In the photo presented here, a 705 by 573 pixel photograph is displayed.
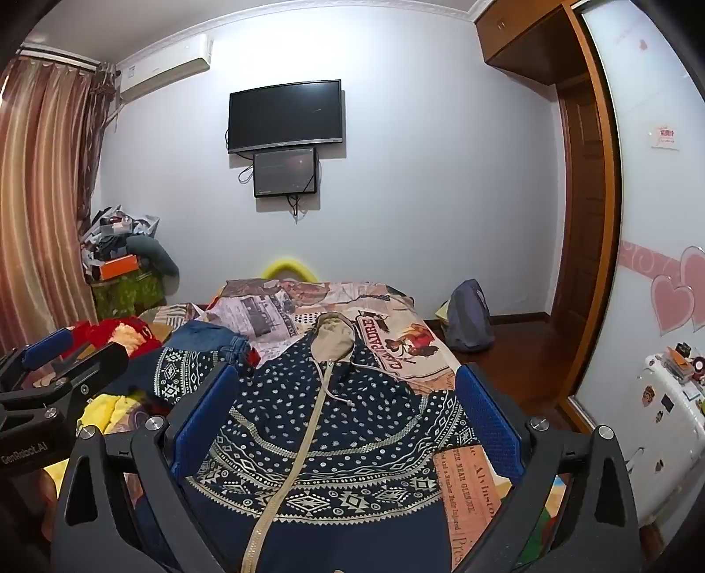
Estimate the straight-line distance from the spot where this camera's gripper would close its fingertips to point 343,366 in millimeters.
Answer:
459

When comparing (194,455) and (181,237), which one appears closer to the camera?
(194,455)

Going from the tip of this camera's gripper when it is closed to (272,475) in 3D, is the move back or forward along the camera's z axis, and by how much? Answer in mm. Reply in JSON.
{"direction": "forward", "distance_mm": 167}

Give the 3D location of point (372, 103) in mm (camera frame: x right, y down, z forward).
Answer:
(172, -1185, 1410)

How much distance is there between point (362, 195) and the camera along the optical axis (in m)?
1.617

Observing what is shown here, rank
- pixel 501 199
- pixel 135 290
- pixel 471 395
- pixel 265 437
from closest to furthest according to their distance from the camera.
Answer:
pixel 471 395
pixel 265 437
pixel 135 290
pixel 501 199

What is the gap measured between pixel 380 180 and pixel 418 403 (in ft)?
4.658

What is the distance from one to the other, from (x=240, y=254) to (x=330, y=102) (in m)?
1.146

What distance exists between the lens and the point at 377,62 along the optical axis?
1301 millimetres

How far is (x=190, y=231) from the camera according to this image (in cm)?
166.5

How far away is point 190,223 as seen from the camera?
164.6 cm

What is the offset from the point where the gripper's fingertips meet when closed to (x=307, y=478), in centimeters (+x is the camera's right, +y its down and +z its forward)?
(-5.0, 20.7, 16.3)

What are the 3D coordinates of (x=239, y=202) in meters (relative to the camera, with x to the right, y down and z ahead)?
(-0.690, -0.579, 1.617)

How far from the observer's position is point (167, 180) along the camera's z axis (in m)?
1.534

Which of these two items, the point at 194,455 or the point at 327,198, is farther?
the point at 327,198

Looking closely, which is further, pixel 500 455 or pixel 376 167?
pixel 376 167

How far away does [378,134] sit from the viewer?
58.43 inches

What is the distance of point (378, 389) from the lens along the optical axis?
53.8cm

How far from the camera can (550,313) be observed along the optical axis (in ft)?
6.038

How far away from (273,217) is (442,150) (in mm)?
1183

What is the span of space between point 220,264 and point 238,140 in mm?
849

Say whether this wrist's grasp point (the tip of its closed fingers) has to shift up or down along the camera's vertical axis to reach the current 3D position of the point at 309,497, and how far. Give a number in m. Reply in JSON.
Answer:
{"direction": "down", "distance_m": 0.207}

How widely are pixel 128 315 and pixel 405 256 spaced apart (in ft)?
6.198

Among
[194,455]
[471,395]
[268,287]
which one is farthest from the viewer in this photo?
[268,287]

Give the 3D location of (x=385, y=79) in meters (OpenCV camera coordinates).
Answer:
(0.262, -1.368, 1.348)

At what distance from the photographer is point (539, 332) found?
174.4 centimetres

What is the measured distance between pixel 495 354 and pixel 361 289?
1113mm
